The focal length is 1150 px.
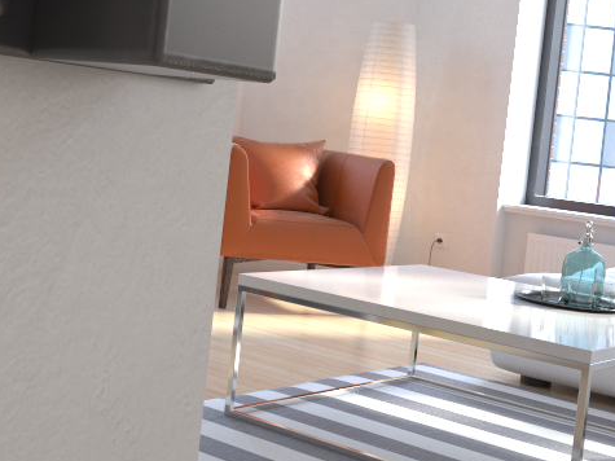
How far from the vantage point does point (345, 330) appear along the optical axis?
5.38 metres

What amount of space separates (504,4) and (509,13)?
6cm

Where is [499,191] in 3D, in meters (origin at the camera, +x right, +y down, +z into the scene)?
(1.07, -0.23, 6.64)

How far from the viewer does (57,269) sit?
1.17 feet

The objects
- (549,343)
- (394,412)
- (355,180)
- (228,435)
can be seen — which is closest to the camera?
(549,343)

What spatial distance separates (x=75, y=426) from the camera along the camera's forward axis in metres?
0.37

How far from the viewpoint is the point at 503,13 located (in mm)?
6608

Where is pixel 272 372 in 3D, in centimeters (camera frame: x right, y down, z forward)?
(-13, 52, 429)

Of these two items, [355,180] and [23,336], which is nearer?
[23,336]

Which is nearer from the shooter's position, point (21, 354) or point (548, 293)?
point (21, 354)

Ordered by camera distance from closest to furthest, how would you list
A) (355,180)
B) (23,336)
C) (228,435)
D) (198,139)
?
(23,336), (198,139), (228,435), (355,180)

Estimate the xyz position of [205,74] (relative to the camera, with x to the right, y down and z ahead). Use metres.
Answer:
(-0.03, -0.04, 0.32)

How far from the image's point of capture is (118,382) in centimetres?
39

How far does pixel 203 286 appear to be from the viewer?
416mm

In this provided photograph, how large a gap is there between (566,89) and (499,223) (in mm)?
914

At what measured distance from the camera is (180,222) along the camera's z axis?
0.40 m

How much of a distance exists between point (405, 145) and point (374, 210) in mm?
843

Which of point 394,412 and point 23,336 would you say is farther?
point 394,412

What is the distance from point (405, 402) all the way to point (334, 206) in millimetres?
2167

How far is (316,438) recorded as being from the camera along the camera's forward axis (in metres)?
3.34

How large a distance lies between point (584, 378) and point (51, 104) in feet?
8.78

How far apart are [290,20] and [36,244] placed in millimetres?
6577

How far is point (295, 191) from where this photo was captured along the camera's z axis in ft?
19.3
